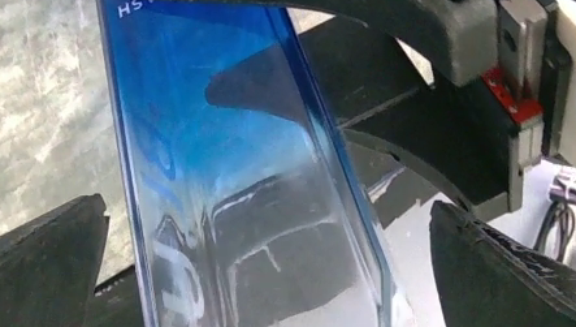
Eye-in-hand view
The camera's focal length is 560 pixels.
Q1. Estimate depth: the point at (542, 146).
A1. 15.9 centimeters

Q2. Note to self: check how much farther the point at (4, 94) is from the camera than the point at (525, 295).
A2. 18.8 centimeters

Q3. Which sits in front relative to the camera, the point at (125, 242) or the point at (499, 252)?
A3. the point at (499, 252)

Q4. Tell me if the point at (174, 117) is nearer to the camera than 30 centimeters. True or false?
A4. true

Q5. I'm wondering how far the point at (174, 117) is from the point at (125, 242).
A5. 21.6 centimeters

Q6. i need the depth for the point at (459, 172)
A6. 18.6 centimeters

